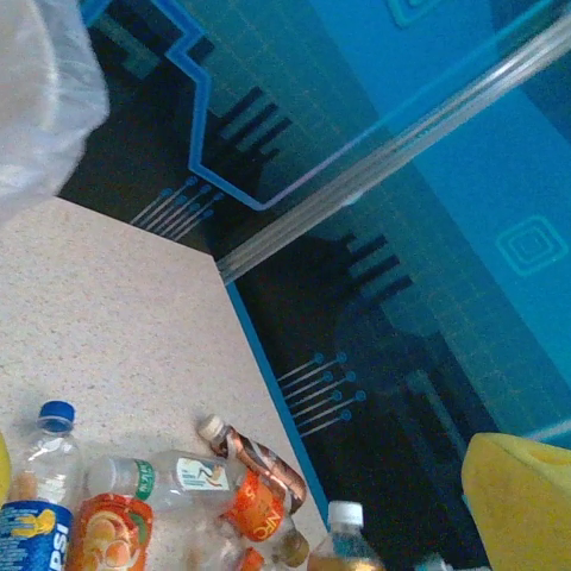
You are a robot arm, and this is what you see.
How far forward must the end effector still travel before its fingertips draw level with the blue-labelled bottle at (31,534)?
Along the tool axis, the blue-labelled bottle at (31,534) sits beyond the tool tip by 13.3 centimeters.
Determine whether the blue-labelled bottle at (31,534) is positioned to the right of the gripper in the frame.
no
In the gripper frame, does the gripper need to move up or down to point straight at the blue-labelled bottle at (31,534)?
To aim directly at the blue-labelled bottle at (31,534), the end effector must shift, in its own frame, down.
